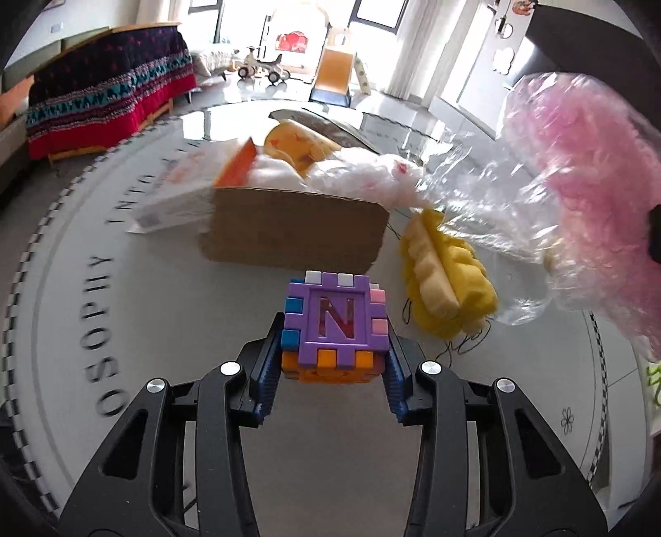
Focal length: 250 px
**Depth difference? the point at column 489, row 259 vs. the crumpled white bag at column 364, row 178.**
About 3.7 inches.

**So how far away from us is the foam puzzle cube in this picture?**
I'd say 3.6 inches.

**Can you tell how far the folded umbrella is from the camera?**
I don't see the folded umbrella anywhere in the frame.

